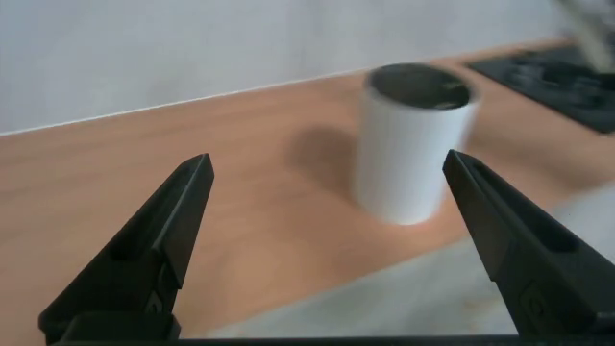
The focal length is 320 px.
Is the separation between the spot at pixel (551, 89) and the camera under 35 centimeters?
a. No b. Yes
a
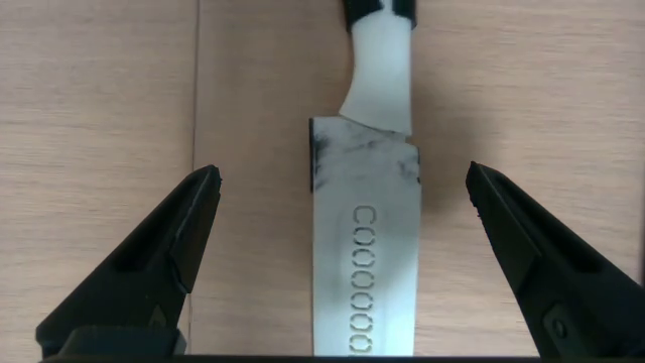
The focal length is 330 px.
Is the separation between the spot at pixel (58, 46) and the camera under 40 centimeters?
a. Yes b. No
a
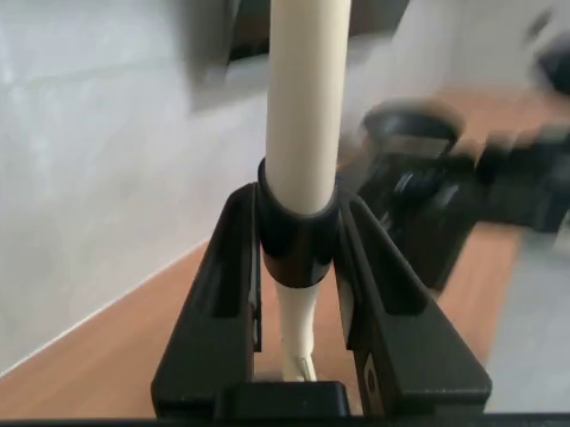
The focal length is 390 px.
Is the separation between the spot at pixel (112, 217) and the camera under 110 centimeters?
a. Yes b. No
a
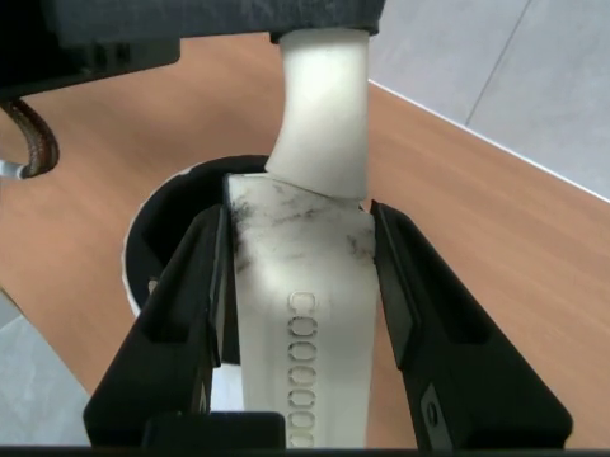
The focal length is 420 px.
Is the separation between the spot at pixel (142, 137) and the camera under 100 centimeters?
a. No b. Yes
b
